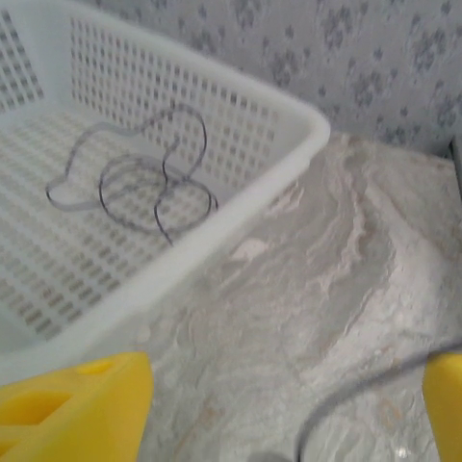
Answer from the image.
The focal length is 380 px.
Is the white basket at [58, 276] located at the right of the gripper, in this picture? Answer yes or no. No.
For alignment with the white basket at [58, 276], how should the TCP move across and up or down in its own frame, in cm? Move the gripper 16.2 cm left and 7.2 cm down.
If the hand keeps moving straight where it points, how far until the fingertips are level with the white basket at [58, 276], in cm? 15.5 cm or so.
